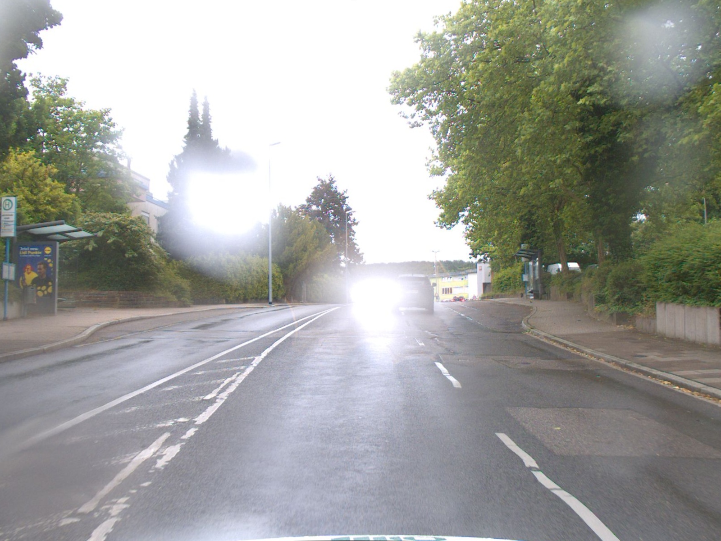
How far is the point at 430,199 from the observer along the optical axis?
39841 mm

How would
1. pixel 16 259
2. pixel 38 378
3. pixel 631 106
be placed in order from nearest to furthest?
pixel 38 378 → pixel 631 106 → pixel 16 259

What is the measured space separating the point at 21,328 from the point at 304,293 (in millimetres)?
50358

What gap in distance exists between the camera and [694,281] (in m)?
15.8

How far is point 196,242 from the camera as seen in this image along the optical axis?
46507 mm

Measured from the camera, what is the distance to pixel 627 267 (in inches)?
807

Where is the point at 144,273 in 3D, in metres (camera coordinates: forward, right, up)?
(34.35, -10.22, -0.16)

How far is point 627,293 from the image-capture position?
66.5 feet

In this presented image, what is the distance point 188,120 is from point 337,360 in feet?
132

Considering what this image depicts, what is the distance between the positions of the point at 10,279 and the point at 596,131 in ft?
61.6

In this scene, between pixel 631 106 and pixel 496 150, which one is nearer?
pixel 631 106

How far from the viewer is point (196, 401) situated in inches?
344

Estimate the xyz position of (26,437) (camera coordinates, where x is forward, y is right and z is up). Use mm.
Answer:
(6846, -3161, -1508)

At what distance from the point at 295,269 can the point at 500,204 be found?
23.9 meters

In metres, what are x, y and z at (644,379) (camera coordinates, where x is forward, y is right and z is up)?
(11.14, 4.32, -1.58)

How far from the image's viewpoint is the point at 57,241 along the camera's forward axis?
27.2 metres

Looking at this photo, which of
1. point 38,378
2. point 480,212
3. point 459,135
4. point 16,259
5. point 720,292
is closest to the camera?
point 38,378

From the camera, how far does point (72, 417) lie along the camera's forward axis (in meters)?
7.86

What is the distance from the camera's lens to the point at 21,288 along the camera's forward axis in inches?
948

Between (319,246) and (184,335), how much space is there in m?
47.7

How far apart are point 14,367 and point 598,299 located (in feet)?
55.5

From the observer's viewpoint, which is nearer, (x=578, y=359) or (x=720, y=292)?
(x=578, y=359)

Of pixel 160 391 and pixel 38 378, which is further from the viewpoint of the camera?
pixel 38 378
